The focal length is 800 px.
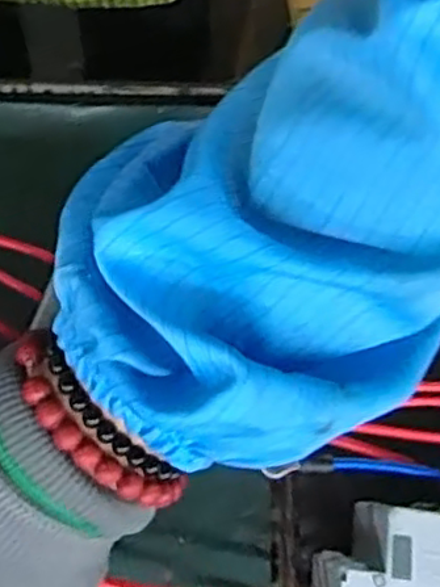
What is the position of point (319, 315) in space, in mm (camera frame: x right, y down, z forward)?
(27, 6, 217)

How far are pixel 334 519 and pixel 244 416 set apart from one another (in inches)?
6.92

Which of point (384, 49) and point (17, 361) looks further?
point (17, 361)

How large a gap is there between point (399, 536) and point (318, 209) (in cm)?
15.6

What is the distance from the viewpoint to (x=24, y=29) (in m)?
0.883

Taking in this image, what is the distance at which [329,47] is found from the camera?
205mm

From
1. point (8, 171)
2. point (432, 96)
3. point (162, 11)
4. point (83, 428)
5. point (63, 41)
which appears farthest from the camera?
point (63, 41)

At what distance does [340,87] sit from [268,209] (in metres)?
0.037

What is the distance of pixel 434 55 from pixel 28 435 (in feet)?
0.493

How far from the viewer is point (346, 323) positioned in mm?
219

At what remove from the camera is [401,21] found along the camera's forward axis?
182mm

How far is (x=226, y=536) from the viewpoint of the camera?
0.351 meters

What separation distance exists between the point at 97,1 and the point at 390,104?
1.612ft

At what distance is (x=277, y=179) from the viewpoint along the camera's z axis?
0.210 meters

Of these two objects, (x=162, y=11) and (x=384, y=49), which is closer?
(x=384, y=49)

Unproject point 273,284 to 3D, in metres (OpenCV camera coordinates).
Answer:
(0.014, -0.003, 0.211)

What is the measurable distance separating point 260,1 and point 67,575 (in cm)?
89.0

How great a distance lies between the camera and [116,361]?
0.212m

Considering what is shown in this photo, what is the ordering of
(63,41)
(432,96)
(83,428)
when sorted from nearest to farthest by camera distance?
1. (432,96)
2. (83,428)
3. (63,41)

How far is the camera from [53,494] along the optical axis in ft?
0.765

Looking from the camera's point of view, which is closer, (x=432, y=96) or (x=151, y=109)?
(x=432, y=96)

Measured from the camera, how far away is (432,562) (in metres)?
0.308

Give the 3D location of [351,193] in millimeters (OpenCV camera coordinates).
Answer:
(33, -25, 201)
